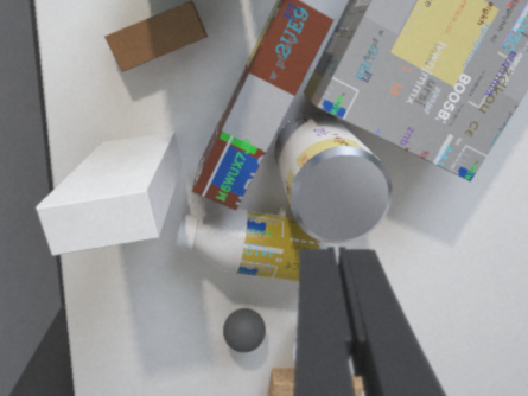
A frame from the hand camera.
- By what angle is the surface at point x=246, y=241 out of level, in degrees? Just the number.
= 26
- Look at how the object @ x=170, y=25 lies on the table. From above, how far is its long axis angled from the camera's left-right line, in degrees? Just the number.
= 22
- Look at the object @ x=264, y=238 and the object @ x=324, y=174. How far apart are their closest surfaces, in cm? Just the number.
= 2.4
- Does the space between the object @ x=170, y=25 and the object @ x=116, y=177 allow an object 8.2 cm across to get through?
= No
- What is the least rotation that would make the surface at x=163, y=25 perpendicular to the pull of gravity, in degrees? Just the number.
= 0
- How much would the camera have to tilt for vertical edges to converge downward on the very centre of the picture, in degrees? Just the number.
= 21
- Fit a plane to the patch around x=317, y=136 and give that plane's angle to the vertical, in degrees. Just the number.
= 0
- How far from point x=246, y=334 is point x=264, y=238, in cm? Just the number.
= 10.0
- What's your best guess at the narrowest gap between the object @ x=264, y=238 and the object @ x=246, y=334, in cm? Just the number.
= 4.6
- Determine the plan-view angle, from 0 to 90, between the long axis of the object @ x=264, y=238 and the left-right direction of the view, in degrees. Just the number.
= 12
